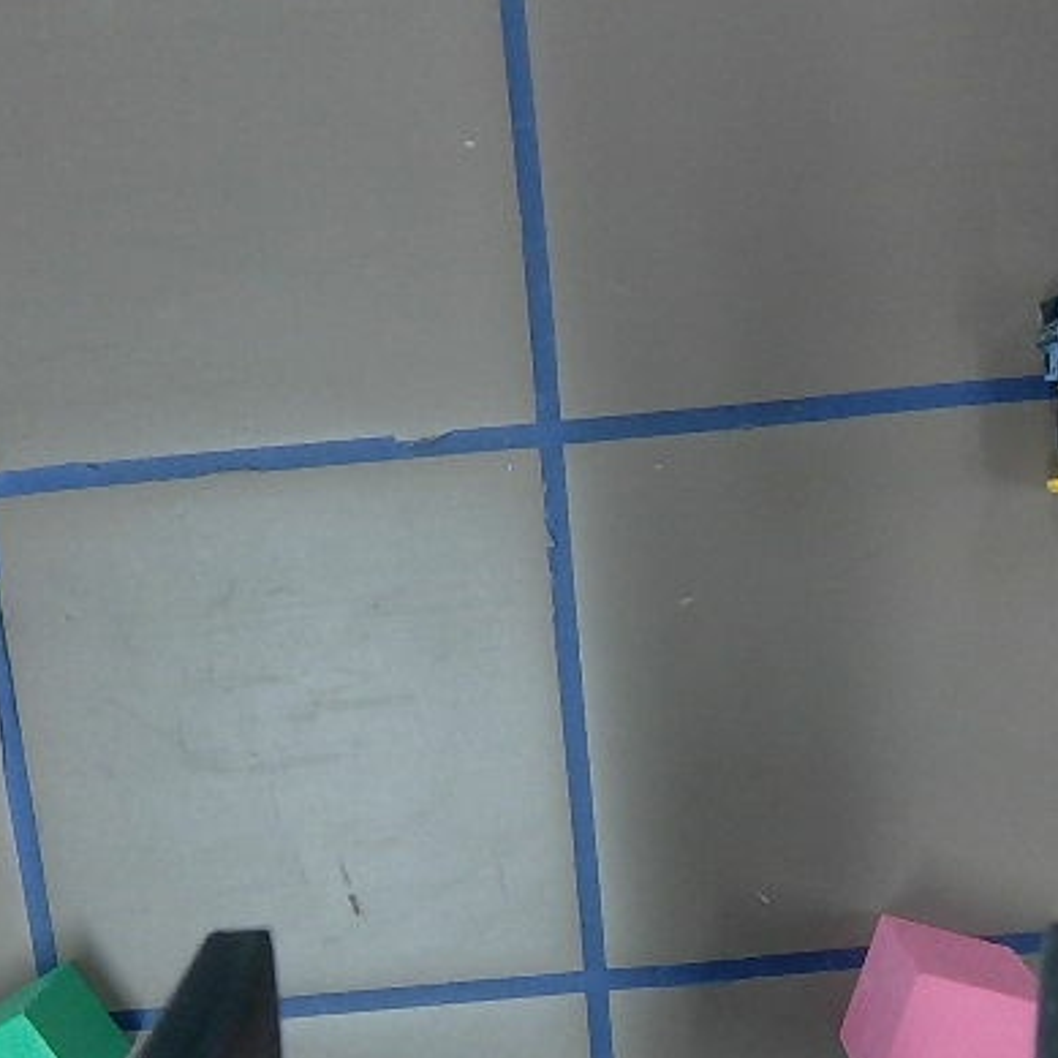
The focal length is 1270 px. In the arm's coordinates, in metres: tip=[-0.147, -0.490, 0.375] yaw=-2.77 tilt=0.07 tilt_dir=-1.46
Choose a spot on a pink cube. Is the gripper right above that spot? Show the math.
Pink cube: pixel (945, 1004)
Going straight down, the gripper lands at: (600, 605)
Gap right in the image ≈ 0.130 m
Gap up in the image ≈ -0.151 m
Image right, in the arm's axes = (cos(yaw), sin(yaw)) = (cos(-2.77), sin(-2.77)) = (-0.932, -0.363)
Image up, in the arm's axes = (-sin(yaw), cos(yaw)) = (0.363, -0.932)
Move = gap right * image right + gap up * image up = 0.130 * (-0.932, -0.363) + (-0.151) * (0.363, -0.932) = (-0.176, 0.094) m
New position = tip + move = (-0.147, -0.490) + (-0.176, 0.094) = (-0.323, -0.396) m
Distance to move = sqrt((-0.176)^2 + 0.094^2) = 0.200 m
Lined up (within 0.02 m)? 0.200 >= 0.02, so no
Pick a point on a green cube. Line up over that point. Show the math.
Green cube: pixel (50, 1037)
Going straight down, the gripper lands at: (600, 605)
Gap right in the image ≈ -0.227 m
Gap up in the image ≈ -0.168 m
Image right, in the arm's axes = (cos(yaw), sin(yaw)) = (cos(-2.77), sin(-2.77)) = (-0.932, -0.363)
Image up, in the arm's axes = (-sin(yaw), cos(yaw)) = (0.363, -0.932)
Move = gap right * image right + gap up * image up = -0.227 * (-0.932, -0.363) + (-0.168) * (0.363, -0.932) = (0.151, 0.239) m
New position = tip + move = (-0.147, -0.490) + (0.151, 0.239) = (0.004, -0.251) m
Distance to move = sqrt(0.151^2 + 0.239^2) = 0.283 m
Lined up to begin with (within 0.02 m)? 0.283 >= 0.02, so no
